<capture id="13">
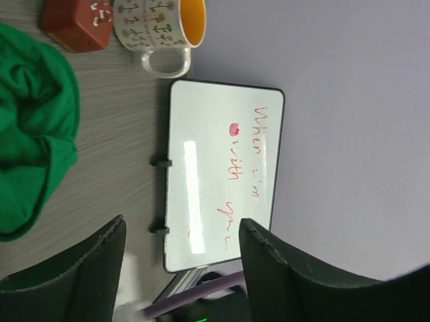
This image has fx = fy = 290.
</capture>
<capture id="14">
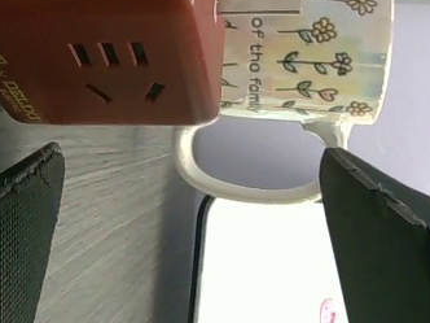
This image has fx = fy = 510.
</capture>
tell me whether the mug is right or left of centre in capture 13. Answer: Left
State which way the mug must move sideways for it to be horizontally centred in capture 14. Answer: Left
